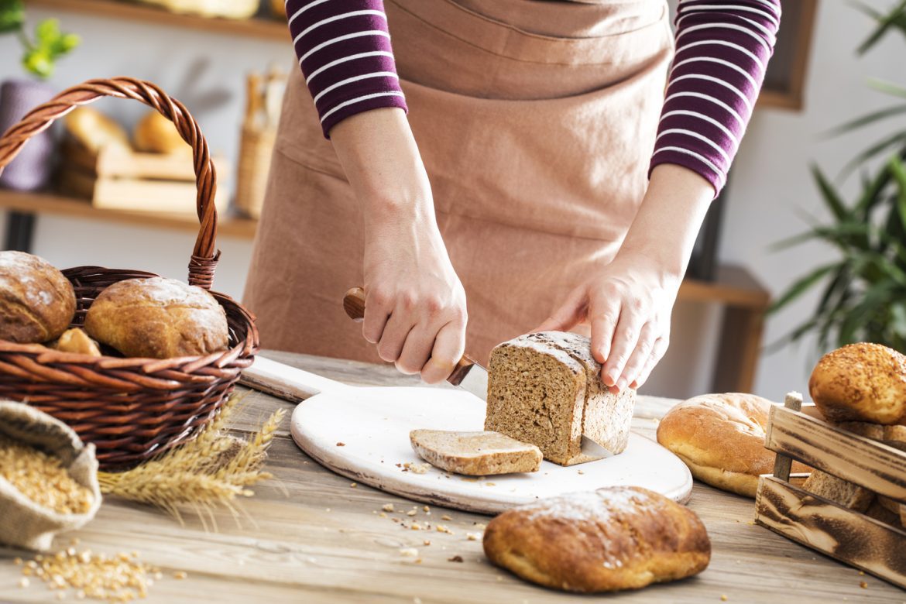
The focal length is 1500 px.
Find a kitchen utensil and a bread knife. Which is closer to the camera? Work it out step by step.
Kitchen utensil: at (394, 465), depth ≈ 113.2 cm
Bread knife: at (462, 370), depth ≈ 126.4 cm
Comparison: 113.2 < 126.4
Answer: kitchen utensil
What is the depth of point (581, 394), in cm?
119.8
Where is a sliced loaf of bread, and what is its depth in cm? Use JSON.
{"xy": [555, 396], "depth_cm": 120.8}
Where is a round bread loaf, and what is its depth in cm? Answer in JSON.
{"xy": [600, 540], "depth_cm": 98.3}
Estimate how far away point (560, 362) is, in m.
1.20
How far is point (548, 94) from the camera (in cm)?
147.0
